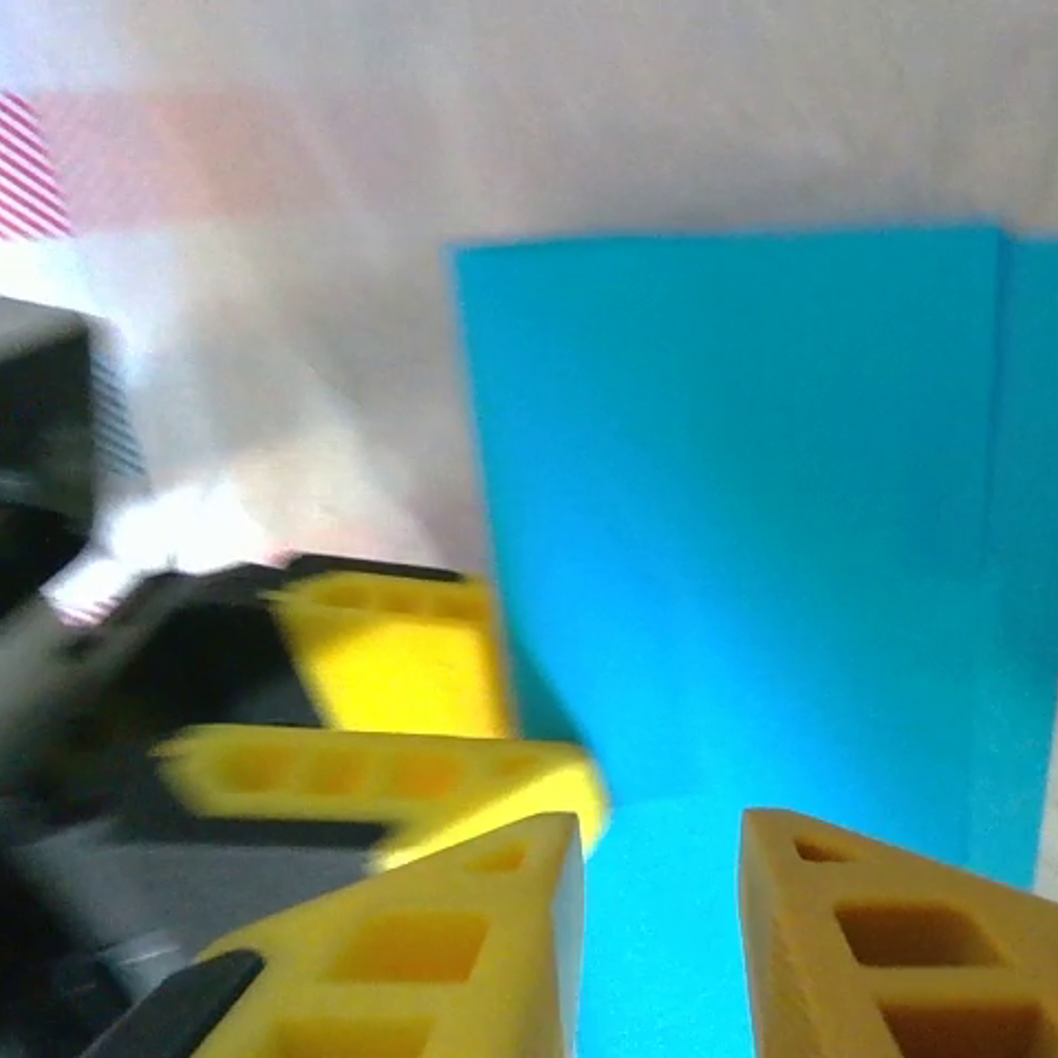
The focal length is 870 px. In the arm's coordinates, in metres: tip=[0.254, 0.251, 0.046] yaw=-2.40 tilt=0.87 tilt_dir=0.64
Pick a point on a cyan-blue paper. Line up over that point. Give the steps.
Cyan-blue paper: pixel (783, 461)
Where the gripper would land: (867, 727)
Offset right in the picture ≈ -0.015 m
Offset up in the picture ≈ 0.034 m
Picture right, in the arm's axes = (cos(yaw), sin(yaw)) = (cos(-2.40), sin(-2.40)) = (-0.737, -0.675)
Picture up, in the arm's axes = (-sin(yaw), cos(yaw)) = (0.675, -0.737)
Move = offset right · picture right + offset up · picture up = -0.015 · (-0.737, -0.675) + 0.034 · (0.675, -0.737) = (0.034, -0.015) m
Goal = tip + move = (0.254, 0.251) + (0.034, -0.015) = (0.288, 0.236) m
Length of the move = √(0.034² + (-0.015)²) = 0.037 m
Lined up before the move (within 0.02 m)? 0.037 ≥ 0.02, so no
